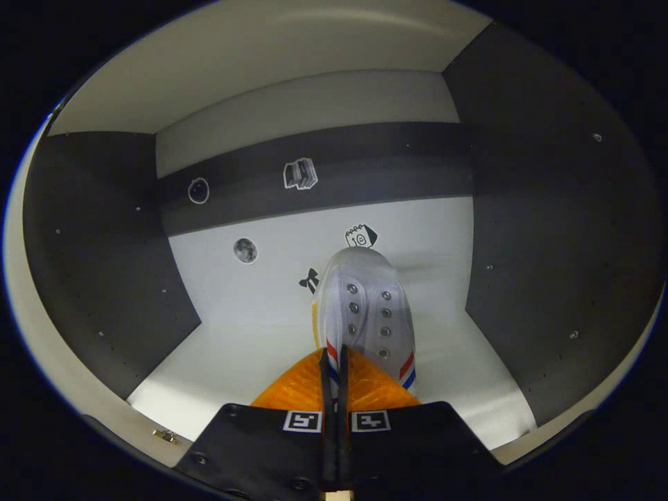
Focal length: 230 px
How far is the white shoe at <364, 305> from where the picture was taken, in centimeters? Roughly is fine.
15 centimeters
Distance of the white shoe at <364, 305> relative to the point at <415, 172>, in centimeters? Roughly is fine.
20 centimeters
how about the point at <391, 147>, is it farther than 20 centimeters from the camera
Yes
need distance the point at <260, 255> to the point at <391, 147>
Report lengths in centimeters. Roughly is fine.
24 centimeters
